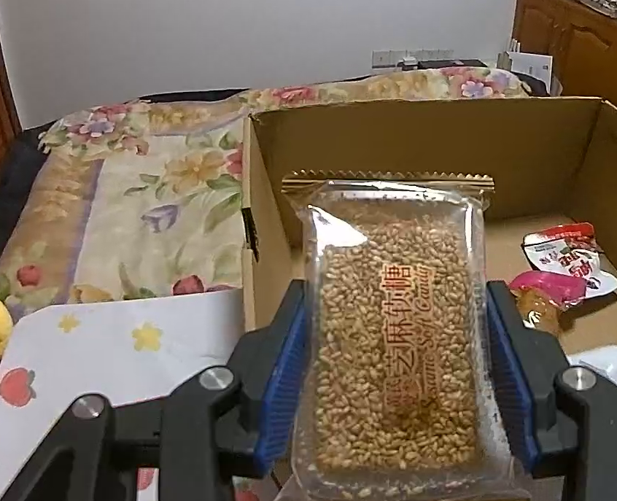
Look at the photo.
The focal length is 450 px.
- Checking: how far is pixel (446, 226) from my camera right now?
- 12.2 centimeters.
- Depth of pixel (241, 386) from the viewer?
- 8.3 centimeters.
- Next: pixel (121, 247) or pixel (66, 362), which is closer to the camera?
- Pixel (66, 362).
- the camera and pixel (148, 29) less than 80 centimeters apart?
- Nope.
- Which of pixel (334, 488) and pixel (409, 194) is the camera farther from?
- Pixel (409, 194).
